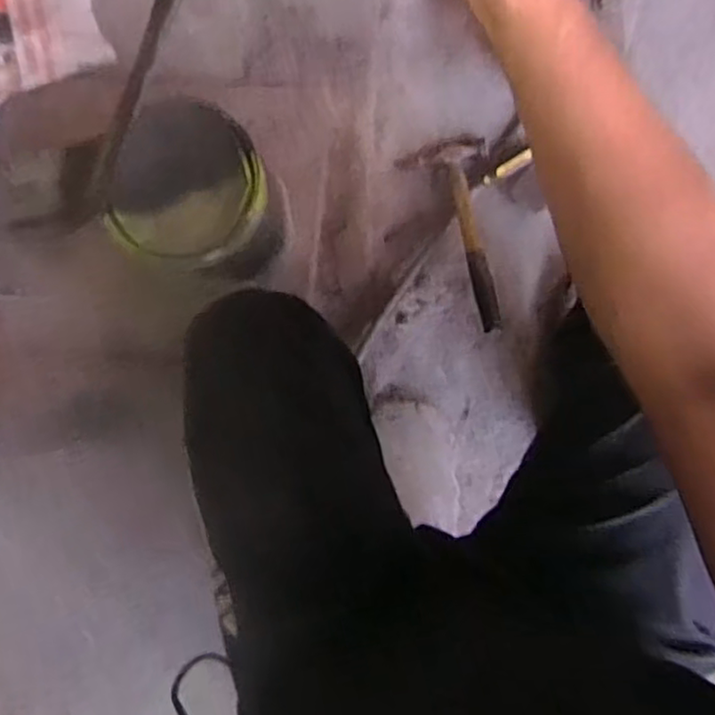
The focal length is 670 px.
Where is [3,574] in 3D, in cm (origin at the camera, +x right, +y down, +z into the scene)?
(-45.2, 27.6, 86.0)

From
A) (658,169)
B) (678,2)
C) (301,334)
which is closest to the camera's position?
(658,169)

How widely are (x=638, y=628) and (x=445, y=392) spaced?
42.4 cm

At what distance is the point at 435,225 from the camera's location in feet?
2.804

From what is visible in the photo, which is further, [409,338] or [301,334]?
[409,338]

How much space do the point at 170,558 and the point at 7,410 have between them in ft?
0.940

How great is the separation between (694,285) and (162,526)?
2.452 ft

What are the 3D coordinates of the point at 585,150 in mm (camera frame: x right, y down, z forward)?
(107, -97, 318)

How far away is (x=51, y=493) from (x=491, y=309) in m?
0.608

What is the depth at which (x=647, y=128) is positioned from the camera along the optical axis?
12.13 inches

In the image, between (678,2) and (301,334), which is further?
(678,2)

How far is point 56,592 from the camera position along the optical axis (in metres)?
0.866

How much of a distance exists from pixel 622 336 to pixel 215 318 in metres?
0.420

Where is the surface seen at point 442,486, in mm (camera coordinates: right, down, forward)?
(108, 164, 859)

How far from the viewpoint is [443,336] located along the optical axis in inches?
33.84

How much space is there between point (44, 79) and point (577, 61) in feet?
2.472

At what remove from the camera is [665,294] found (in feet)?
1.057

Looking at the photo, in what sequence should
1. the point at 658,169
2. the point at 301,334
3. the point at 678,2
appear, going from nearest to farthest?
the point at 658,169 < the point at 301,334 < the point at 678,2

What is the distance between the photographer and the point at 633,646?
1.561 feet

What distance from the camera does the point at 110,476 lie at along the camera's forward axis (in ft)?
2.905

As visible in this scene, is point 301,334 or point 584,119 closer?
point 584,119

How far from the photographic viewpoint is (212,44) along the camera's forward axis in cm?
85.2

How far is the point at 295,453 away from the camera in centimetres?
66.4
